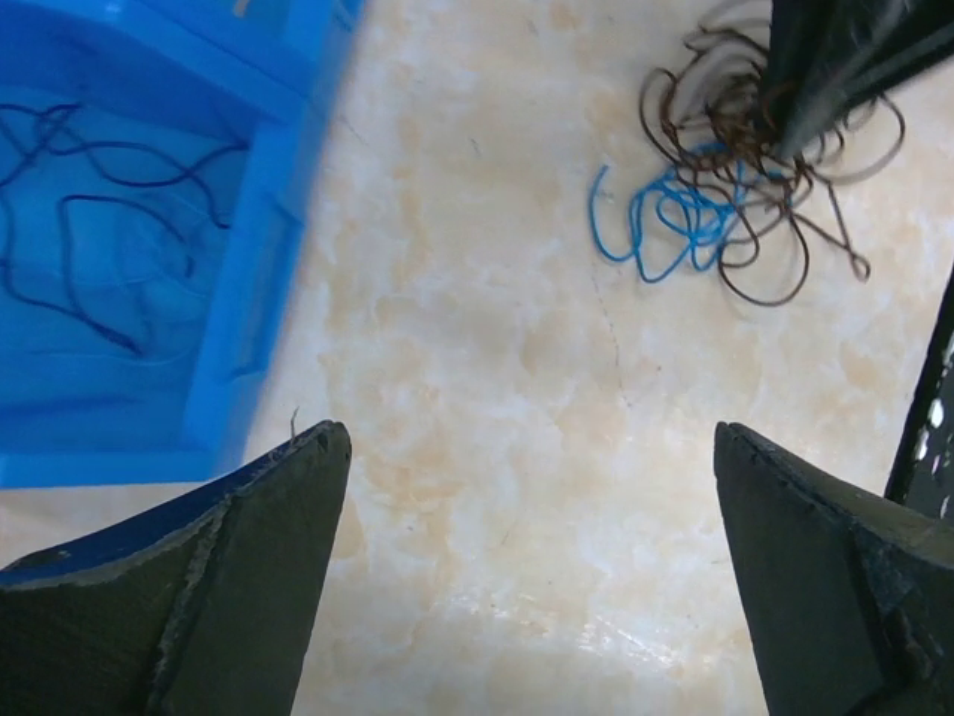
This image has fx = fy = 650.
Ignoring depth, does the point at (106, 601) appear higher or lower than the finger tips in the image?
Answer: Lower.
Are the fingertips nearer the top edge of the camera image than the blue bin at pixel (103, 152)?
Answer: No.
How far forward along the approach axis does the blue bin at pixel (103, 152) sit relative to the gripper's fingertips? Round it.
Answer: 18 centimeters.
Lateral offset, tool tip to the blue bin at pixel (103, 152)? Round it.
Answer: 20 centimeters left.
